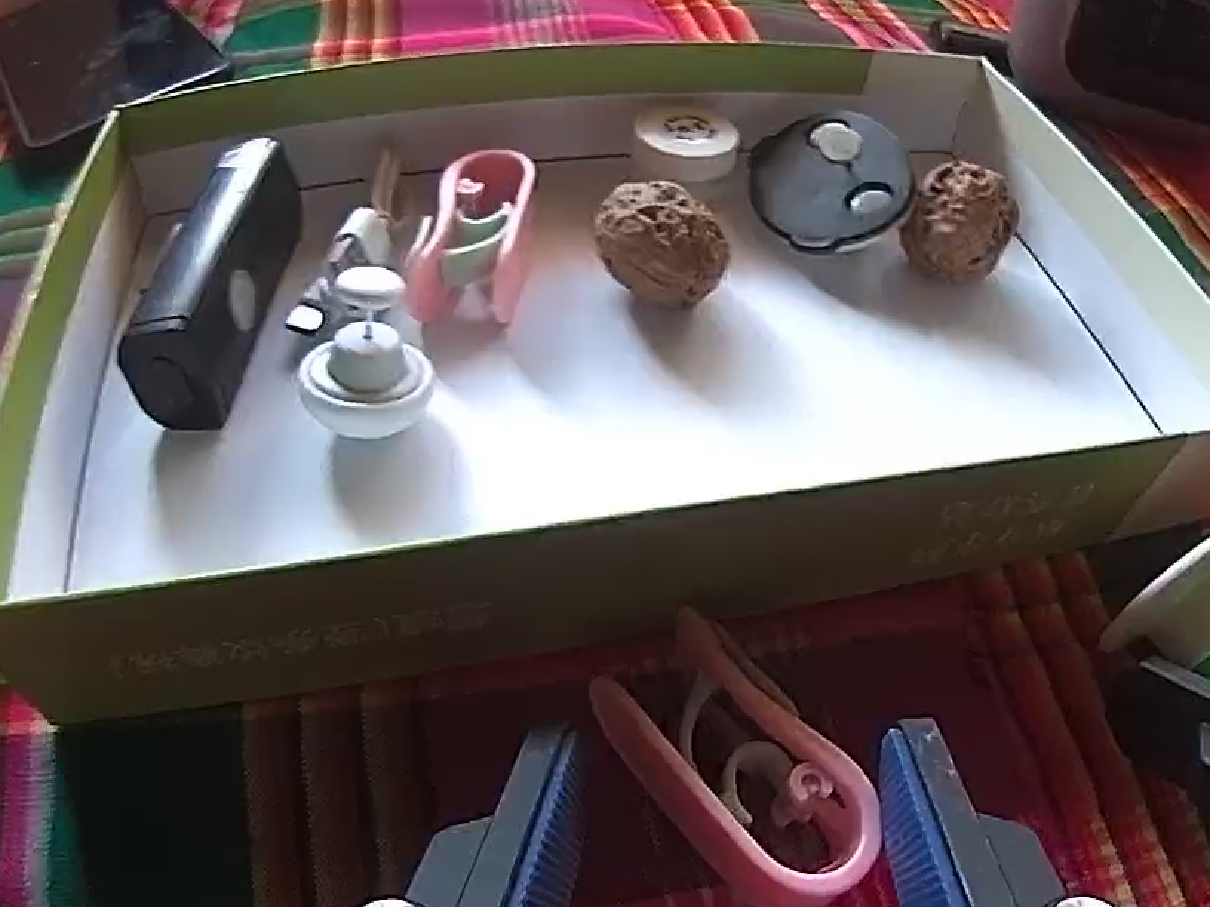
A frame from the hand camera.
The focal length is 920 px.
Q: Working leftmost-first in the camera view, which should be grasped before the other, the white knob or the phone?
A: The phone.
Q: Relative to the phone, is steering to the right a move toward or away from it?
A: Away from.
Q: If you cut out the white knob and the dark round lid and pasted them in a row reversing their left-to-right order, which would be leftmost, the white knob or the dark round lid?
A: The dark round lid.
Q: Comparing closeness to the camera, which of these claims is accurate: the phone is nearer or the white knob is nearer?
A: The white knob is nearer.
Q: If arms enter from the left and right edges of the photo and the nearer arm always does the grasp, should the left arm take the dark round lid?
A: No.
